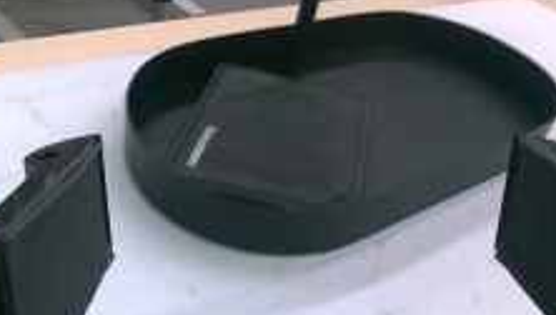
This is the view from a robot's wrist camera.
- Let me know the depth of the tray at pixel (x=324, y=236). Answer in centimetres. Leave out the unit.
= 24.5
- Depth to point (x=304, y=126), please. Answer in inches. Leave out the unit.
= 11.9
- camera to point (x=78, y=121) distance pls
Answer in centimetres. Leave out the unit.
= 29.7
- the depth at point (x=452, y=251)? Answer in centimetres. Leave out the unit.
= 26.8
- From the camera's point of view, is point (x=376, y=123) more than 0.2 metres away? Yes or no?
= Yes
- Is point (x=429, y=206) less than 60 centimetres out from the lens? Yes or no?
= Yes
